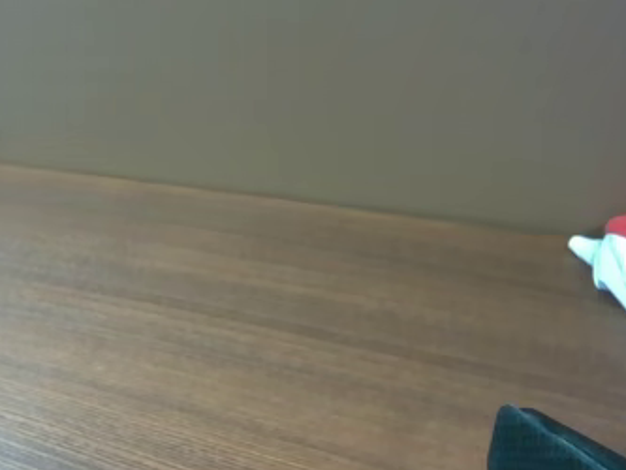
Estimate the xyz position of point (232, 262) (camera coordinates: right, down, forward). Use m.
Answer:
(-0.072, 0.024, 0.530)

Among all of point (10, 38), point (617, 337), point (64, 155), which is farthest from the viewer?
point (64, 155)

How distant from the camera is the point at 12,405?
1.165 feet

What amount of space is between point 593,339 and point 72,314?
37.4 centimetres

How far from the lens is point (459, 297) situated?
498 millimetres

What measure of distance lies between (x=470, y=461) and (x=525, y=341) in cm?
12.8

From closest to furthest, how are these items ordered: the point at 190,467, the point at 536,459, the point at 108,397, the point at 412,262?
the point at 536,459
the point at 190,467
the point at 108,397
the point at 412,262

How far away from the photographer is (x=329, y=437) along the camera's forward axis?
0.356 metres

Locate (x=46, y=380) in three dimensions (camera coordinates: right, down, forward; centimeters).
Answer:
(-17.3, 9.5, 37.6)

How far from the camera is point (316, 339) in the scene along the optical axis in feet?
1.436

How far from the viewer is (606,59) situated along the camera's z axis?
1.755 ft

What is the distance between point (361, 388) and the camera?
0.397m

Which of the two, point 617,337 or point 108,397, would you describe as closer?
point 108,397

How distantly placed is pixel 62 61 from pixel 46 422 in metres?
0.440

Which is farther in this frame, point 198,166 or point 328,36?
point 198,166

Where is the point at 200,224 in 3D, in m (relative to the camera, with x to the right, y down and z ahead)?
(-0.112, -0.010, 0.592)

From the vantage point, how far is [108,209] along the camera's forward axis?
61.4cm

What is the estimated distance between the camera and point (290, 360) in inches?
16.38

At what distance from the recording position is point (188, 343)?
0.424m

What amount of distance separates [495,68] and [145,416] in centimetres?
41.0

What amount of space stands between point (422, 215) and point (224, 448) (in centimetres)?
35.7

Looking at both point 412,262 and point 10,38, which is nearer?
point 412,262

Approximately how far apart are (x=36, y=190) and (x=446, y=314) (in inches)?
17.90
